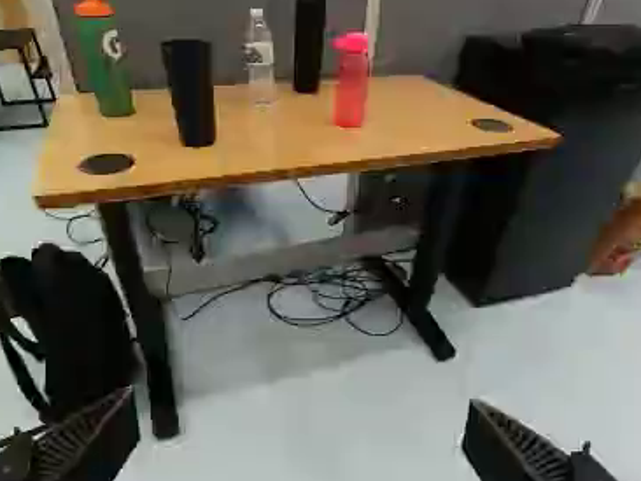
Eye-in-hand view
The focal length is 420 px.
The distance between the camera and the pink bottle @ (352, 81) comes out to 989 mm.
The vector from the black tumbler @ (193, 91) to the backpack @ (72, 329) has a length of 665 mm.
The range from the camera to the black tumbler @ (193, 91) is 850 mm.
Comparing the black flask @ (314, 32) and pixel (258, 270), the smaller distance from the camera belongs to the black flask @ (314, 32).
